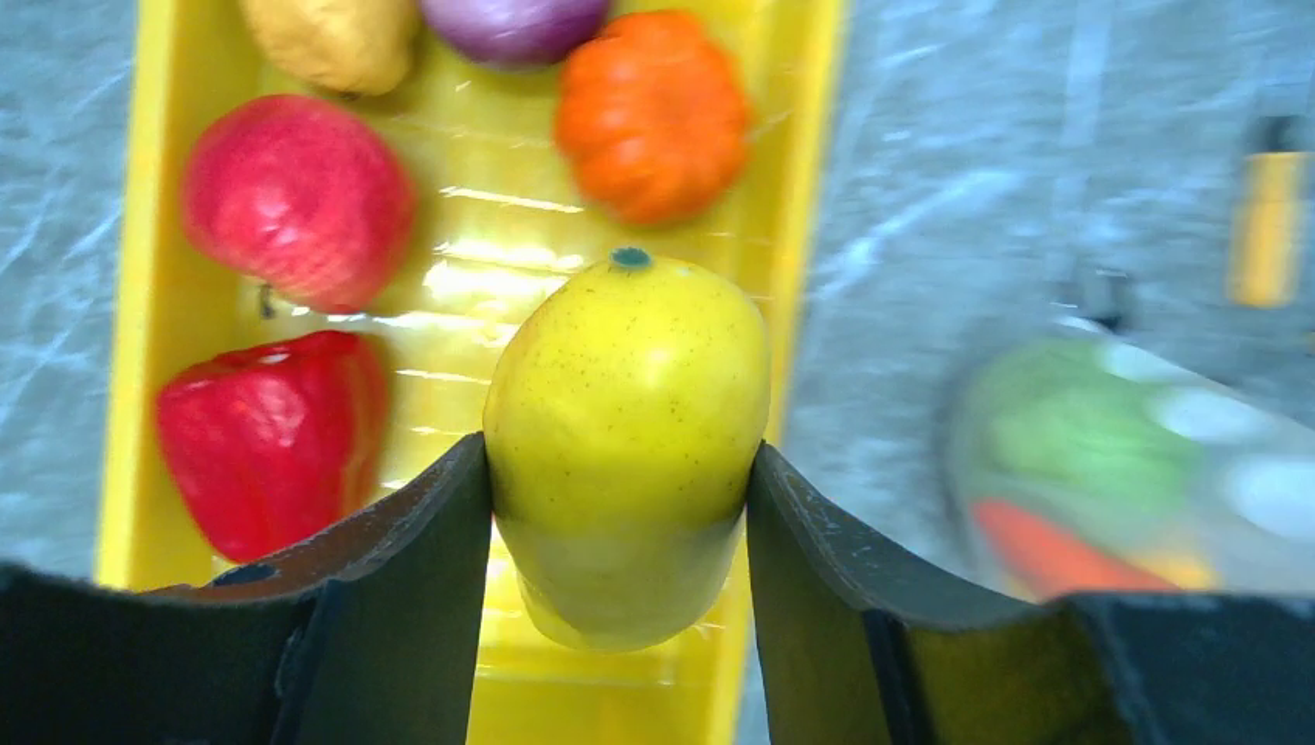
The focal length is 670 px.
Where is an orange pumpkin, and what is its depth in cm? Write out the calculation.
Pixel: (650, 132)
Endpoints: (555, 117), (748, 117)
Size in the image = 748 - 555 = 193 px
Physical size ~ 7.7 cm
Depth = focal length * physical size / size in the image = 670 * 7.7 / 193 = 26.7 cm
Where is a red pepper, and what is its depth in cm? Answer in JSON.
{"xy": [272, 412], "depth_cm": 23.4}
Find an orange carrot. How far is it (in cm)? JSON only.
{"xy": [1047, 550], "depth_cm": 25.8}
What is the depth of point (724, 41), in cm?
30.8
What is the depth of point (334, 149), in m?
0.229
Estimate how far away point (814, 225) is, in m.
0.329
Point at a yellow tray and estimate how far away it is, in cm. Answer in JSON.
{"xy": [509, 236], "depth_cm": 30.6}
